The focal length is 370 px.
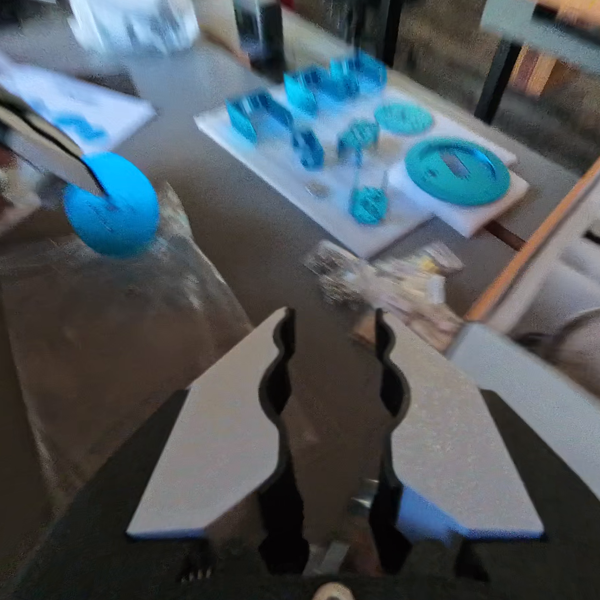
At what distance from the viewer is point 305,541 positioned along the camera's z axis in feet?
0.72

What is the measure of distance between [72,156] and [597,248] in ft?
1.40

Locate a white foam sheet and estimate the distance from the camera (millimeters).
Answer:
(381, 241), 389 millimeters

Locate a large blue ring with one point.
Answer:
(457, 172)

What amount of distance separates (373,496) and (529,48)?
2.73 meters

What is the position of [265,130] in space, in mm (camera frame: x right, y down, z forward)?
(-36, -210, 519)

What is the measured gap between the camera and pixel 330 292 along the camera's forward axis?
1.137 ft

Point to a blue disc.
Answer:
[112,205]

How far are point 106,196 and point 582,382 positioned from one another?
392 mm

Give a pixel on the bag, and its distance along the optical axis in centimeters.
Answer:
(105, 317), 34.4 centimeters

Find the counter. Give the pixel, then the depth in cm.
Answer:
(233, 217), 42.1 cm

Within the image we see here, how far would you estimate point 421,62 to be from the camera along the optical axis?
2.45 meters

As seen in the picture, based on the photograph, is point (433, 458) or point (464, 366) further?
point (464, 366)

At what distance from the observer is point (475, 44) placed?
2625 millimetres

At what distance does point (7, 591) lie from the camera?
8.64 inches

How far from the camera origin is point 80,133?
52.1 cm

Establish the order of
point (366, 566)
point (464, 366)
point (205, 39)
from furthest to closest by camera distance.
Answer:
1. point (205, 39)
2. point (464, 366)
3. point (366, 566)

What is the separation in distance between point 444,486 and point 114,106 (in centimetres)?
62.8

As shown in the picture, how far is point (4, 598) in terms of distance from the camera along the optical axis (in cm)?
21.7

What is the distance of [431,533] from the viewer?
0.06 m

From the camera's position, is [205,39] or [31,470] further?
[205,39]

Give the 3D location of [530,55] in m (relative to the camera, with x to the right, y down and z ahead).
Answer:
(1.316, -1.342, 2.148)
